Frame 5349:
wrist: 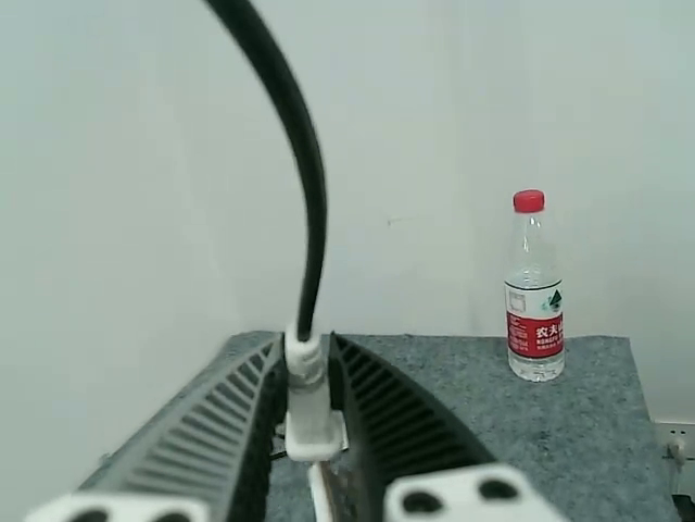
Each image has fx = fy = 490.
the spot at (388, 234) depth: 707mm
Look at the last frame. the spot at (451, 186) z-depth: 653mm
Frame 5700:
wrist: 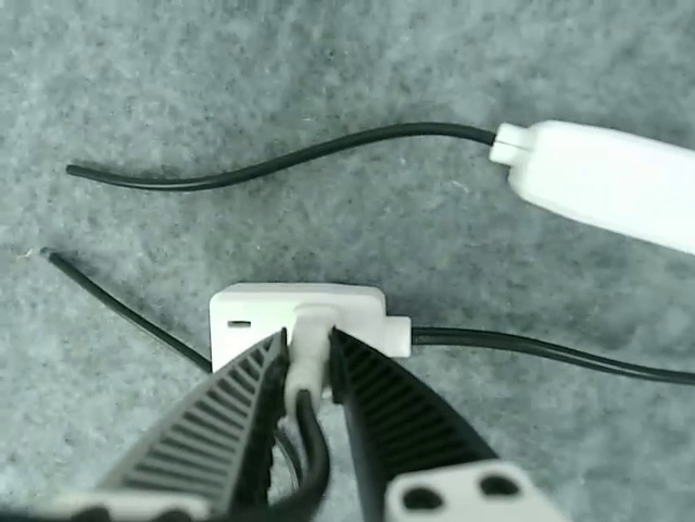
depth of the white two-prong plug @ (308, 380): 115mm
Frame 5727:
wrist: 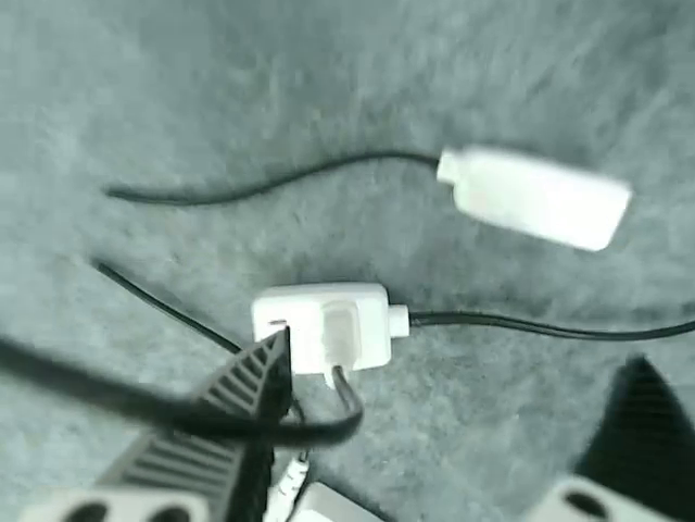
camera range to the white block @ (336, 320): 171mm
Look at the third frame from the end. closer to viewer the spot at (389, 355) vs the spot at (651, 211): the spot at (651, 211)
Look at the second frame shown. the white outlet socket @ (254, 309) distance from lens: 142mm
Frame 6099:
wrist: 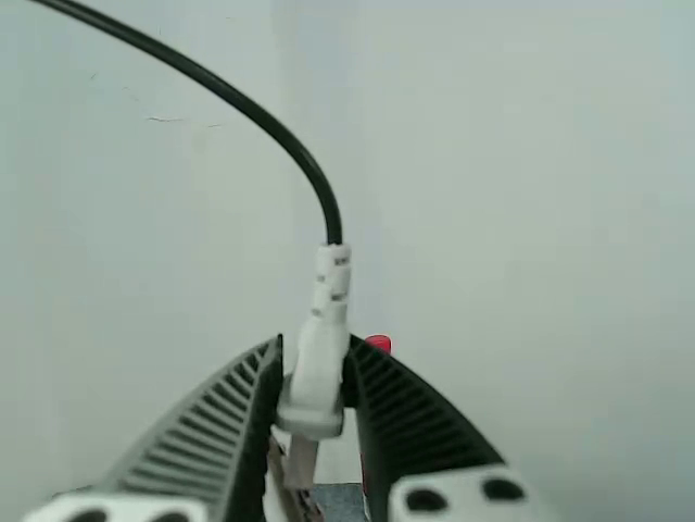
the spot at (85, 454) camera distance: 740mm
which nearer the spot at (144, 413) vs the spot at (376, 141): the spot at (376, 141)
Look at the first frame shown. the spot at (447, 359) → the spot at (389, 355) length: 85mm
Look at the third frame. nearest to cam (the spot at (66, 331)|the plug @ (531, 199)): the plug @ (531, 199)
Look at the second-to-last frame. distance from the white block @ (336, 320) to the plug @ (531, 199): 75mm
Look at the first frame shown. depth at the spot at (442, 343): 716mm
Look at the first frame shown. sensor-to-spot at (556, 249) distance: 646mm
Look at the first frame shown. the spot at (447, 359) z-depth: 673mm
